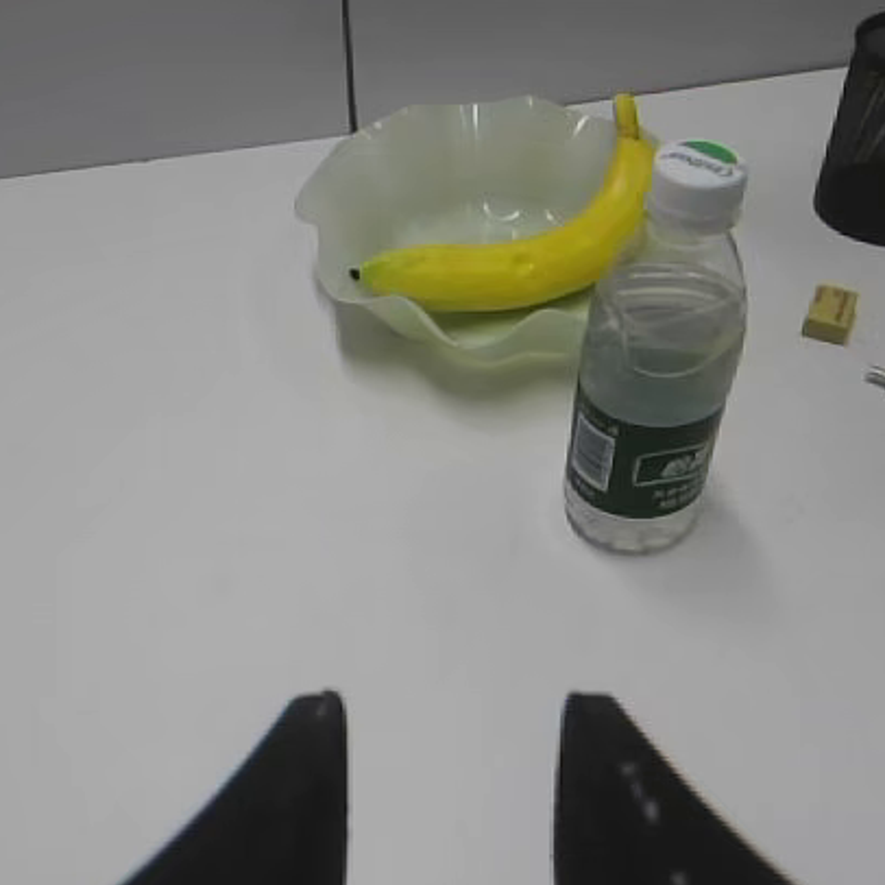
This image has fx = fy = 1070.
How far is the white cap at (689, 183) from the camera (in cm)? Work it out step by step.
Physical size ≈ 2.9 cm
Edges: (655, 176), (742, 195)
Size in pixels = √((742 - 655)² + (195 - 176)²) = 89 px
Distance from the camera = focal length × physical size / size in pixels = 1070 × 2.9 / 89 = 34.9 cm
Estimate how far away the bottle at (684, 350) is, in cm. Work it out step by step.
Physical size ≈ 5.5 cm
Edges: (587, 330), (737, 362)
Size in pixels = √((737 - 587)² + (362 - 330)²) = 153 px
Distance from the camera = focal length × physical size / size in pixels = 1070 × 5.5 / 153 = 38.5 cm
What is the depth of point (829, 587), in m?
0.444
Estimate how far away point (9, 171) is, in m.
0.676
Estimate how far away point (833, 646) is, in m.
0.423
